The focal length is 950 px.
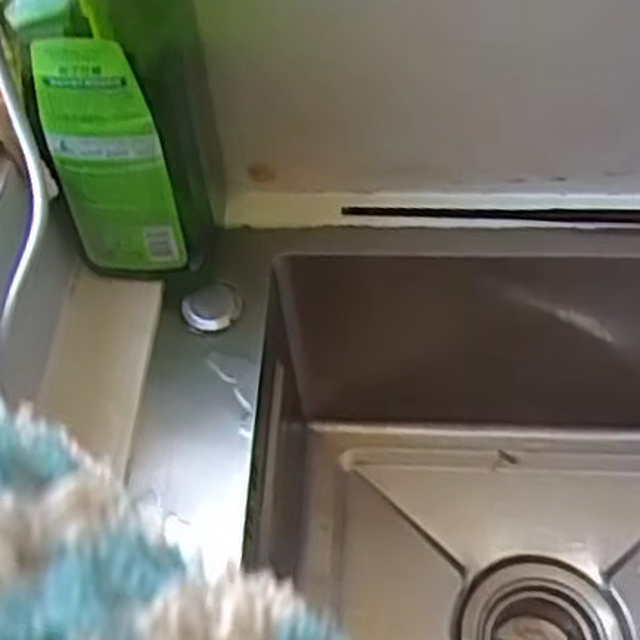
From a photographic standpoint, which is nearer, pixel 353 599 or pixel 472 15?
pixel 472 15

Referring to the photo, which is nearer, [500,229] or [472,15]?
[472,15]

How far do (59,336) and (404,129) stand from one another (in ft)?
0.822

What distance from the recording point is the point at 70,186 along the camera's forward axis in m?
0.515

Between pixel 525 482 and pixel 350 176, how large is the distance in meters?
0.279

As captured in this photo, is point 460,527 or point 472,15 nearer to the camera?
point 472,15

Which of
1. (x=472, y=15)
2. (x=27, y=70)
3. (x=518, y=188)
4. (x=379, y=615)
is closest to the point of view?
(x=27, y=70)

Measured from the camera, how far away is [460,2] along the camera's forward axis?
516 millimetres

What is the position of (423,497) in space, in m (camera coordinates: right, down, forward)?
(0.078, 0.133, 0.729)

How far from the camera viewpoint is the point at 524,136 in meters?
0.592

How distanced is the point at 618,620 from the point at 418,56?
0.410 meters

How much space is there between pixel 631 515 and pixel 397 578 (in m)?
0.179

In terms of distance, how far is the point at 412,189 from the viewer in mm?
618

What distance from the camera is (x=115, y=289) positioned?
1.931 ft

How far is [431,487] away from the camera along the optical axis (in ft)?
2.400

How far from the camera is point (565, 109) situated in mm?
573

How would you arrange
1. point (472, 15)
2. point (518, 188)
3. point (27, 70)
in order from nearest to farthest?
point (27, 70) → point (472, 15) → point (518, 188)

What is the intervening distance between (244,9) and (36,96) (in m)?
0.135

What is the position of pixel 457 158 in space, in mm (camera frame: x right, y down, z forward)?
(88, -103, 606)

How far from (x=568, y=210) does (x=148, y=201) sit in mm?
270

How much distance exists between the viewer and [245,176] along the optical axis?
0.613 m

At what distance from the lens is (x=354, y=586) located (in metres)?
0.692

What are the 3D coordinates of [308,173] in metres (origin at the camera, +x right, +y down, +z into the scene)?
(-0.007, -0.096, 0.617)
